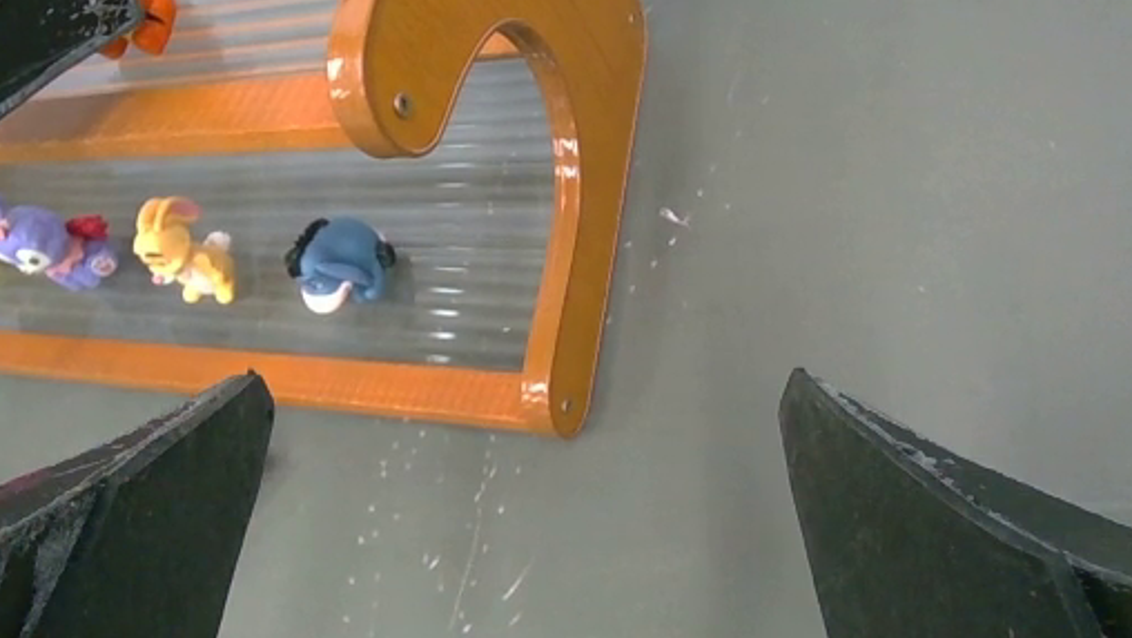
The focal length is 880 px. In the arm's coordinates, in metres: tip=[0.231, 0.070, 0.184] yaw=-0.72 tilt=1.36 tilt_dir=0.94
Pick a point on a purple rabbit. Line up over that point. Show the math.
Purple rabbit: pixel (43, 244)
Going straight down, the gripper lands at: (732, 549)
Gap right in the picture ≈ -0.295 m
Gap up in the picture ≈ 0.145 m
Picture right, in the arm's axes = (cos(yaw), sin(yaw)) = (cos(-0.72), sin(-0.72)) = (0.752, -0.659)
Picture up, in the arm's axes = (-sin(yaw), cos(yaw)) = (0.659, 0.752)
Move = gap right * picture right + gap up * picture up = -0.295 * (0.752, -0.659) + 0.145 * (0.659, 0.752) = (-0.126, 0.303) m
Target = tip + move = (0.231, 0.070) + (-0.126, 0.303) = (0.105, 0.373) m
Distance to move = sqrt((-0.126)^2 + 0.303^2) = 0.328 m
Lined up to begin with (within 0.02 m)? 0.328 >= 0.02, so no
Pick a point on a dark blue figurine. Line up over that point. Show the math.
Dark blue figurine: pixel (339, 257)
Going straight down, the gripper lands at: (732, 549)
Gap right in the picture ≈ -0.135 m
Gap up in the picture ≈ 0.113 m
Picture right, in the arm's axes = (cos(yaw), sin(yaw)) = (cos(-0.72), sin(-0.72)) = (0.752, -0.659)
Picture up, in the arm's axes = (-sin(yaw), cos(yaw)) = (0.659, 0.752)
Move = gap right * picture right + gap up * picture up = -0.135 * (0.752, -0.659) + 0.113 * (0.659, 0.752) = (-0.027, 0.174) m
Target = tip + move = (0.231, 0.070) + (-0.027, 0.174) = (0.204, 0.244) m
Distance to move = sqrt((-0.027)^2 + 0.174^2) = 0.176 m
Lined up to begin with (within 0.02 m)? 0.176 >= 0.02, so no
